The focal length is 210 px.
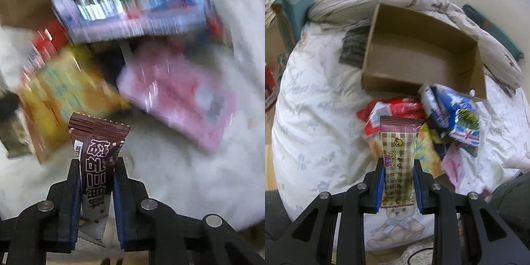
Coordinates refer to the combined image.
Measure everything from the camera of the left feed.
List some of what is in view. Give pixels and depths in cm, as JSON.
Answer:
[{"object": "yellow packet", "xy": [64, 95], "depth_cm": 24.3}, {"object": "pink packet", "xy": [178, 102], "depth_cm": 26.0}, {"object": "dark brown snack bar", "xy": [97, 154], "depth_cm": 10.6}]

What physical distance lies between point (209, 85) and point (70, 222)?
0.238 meters

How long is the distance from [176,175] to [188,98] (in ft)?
0.316

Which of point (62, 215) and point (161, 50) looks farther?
point (161, 50)

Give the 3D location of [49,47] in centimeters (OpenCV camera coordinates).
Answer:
(-10.8, -11.2, 24.8)

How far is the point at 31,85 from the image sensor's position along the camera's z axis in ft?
0.784

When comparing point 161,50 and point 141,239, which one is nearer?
point 141,239

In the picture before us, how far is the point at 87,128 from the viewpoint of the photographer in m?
0.110

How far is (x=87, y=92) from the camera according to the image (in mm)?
245

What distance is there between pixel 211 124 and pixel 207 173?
2.33 inches

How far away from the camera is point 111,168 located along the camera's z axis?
0.109 meters

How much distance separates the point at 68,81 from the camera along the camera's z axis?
0.242 m

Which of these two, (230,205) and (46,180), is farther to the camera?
(46,180)

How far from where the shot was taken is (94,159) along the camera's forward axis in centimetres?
10.5

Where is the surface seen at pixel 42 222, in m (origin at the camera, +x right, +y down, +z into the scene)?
(-0.031, 0.033, 0.067)

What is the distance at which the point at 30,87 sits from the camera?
239 mm

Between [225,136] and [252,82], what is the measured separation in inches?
2.99

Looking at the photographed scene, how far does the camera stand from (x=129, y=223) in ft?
0.243
